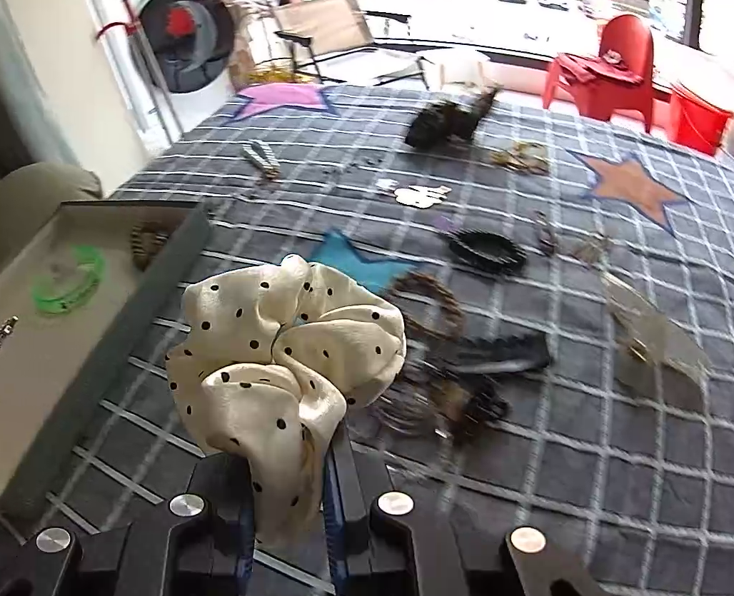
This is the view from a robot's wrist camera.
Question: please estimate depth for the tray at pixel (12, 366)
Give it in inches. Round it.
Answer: 11 in

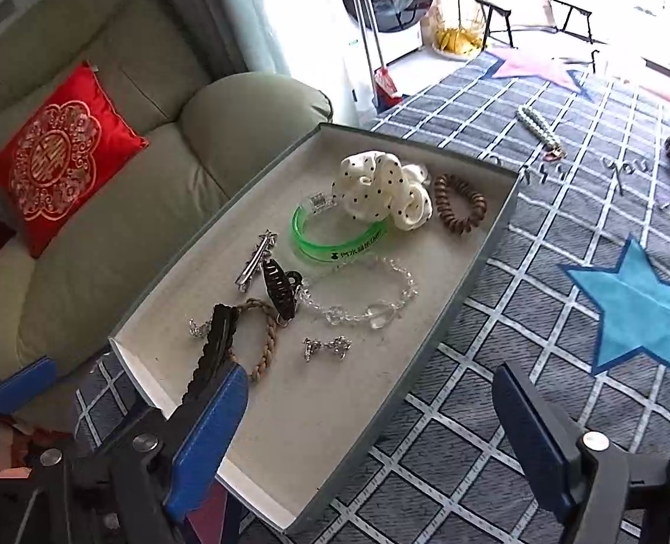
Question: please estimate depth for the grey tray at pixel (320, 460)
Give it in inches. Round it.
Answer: 8 in

